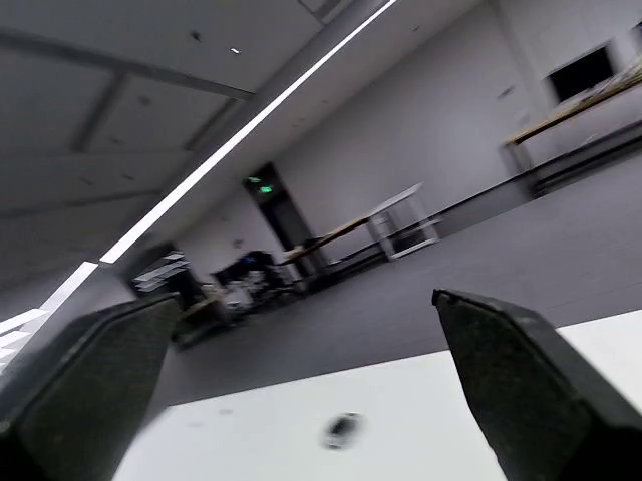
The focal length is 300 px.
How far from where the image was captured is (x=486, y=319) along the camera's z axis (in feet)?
0.234

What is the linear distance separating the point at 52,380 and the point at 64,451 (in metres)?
0.013

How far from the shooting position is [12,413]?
0.048m

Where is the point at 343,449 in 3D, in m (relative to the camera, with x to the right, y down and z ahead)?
(0.027, 0.205, 0.335)

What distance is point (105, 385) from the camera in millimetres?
64

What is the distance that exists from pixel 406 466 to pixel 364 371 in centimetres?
16.8

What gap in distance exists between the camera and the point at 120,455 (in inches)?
2.75

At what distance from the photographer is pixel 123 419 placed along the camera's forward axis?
0.069 meters

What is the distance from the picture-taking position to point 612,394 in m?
0.048

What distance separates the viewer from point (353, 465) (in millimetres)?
310

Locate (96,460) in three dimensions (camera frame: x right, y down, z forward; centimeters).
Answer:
(-4.5, 4.1, 6.2)

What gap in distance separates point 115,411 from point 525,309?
9.3cm

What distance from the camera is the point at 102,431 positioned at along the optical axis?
0.206 feet

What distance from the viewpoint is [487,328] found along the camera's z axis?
71mm

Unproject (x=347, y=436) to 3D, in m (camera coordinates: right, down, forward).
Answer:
(0.033, 0.200, 0.350)
